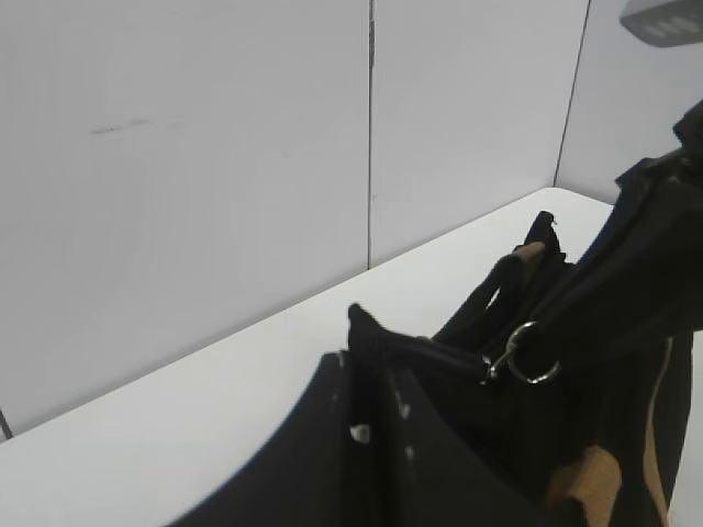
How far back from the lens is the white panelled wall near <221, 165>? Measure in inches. about 18.5 inches
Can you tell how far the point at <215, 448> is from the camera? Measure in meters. about 0.431 meters
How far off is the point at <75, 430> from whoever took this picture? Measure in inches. about 17.7 inches
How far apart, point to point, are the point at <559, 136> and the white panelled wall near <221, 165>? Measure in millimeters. about 547 millimeters
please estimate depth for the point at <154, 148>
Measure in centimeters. about 42.6 centimeters
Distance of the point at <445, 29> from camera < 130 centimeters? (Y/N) Y
